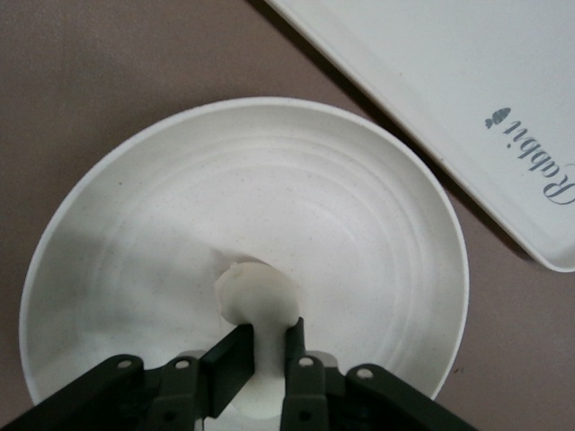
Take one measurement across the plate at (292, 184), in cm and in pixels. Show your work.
True size ~ 16.8 cm
Edge pixels: (35, 251), (464, 245)
Size in the image = sqrt((464 - 35)**2 + (251 - 245)**2) = 429 px
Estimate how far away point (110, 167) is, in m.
0.127
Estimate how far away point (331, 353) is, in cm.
18.4
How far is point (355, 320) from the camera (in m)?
0.182
